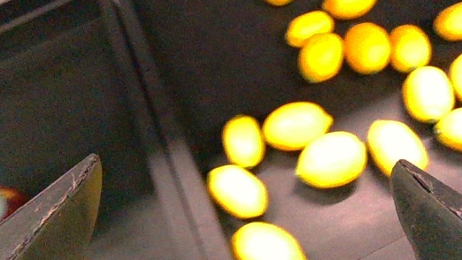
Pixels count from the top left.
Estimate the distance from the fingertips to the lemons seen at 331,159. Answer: approx. 35.3 cm
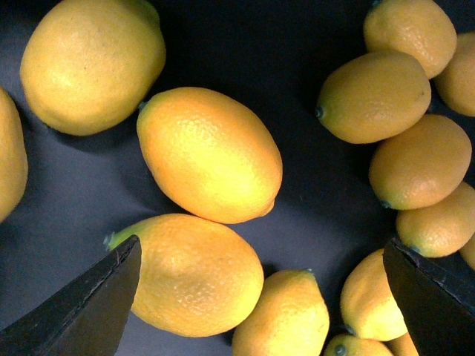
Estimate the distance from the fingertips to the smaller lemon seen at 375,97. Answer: approx. 14.2 cm
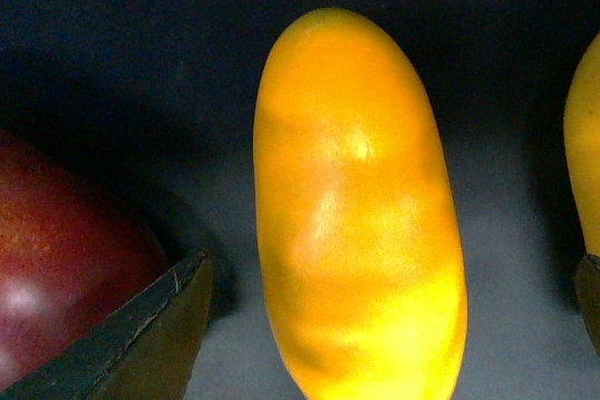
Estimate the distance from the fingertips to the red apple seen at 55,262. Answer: approx. 8.2 cm
